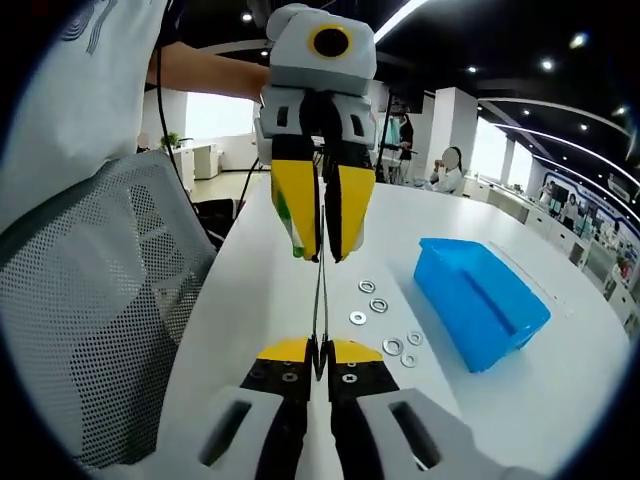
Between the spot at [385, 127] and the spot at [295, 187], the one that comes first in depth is the spot at [295, 187].
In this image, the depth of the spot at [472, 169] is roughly 3752 mm.
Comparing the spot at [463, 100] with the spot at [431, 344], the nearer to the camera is the spot at [431, 344].
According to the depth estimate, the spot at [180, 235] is 212 mm from the camera.
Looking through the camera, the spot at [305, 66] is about 106 mm away.
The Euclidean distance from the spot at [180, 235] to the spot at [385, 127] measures 1903 mm.
